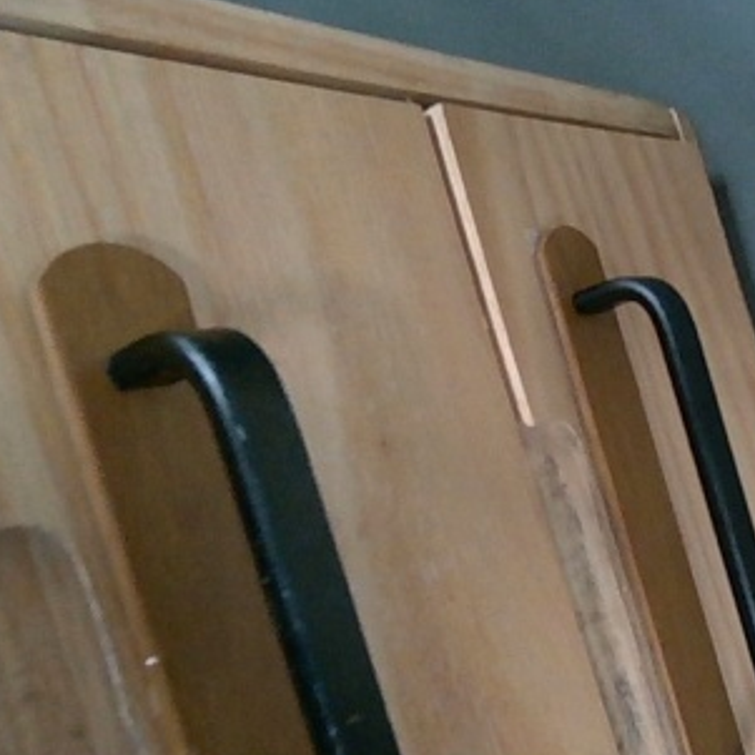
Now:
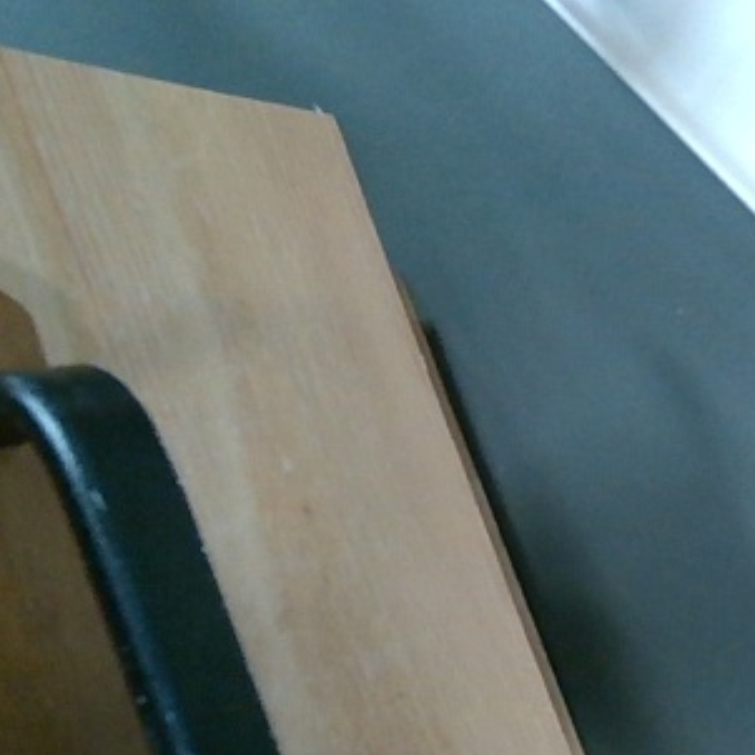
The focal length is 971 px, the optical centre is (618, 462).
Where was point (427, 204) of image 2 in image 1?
[738, 44]
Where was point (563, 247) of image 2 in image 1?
out of view
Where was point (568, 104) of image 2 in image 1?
out of view
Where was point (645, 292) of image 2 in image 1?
out of view
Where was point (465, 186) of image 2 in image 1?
out of view
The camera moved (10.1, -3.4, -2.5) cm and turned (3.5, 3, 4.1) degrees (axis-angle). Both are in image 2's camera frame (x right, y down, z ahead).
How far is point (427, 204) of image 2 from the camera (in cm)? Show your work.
In image 1: (738, 44)
Lens distortion: small
With the camera's turn undone = (738, 44) rotated by (-3.5, -3, -4.1) degrees = (657, 109)
Shift in x = 657 − 427 = 230 px
Pixels from centre = 657 − 618 = 39 px
Depth = (focal length × move right − pixels from centre × move ahead) / shift = (971 × 10.1 − 39 × (-2.5)) / 230 = (9807.1 − (-97.5)) / 230 = 9904.6 / 230 = 43.1 cm
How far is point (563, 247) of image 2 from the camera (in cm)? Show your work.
In image 1: out of view, so can't triangulate
Depth ≈ 39.6 cm
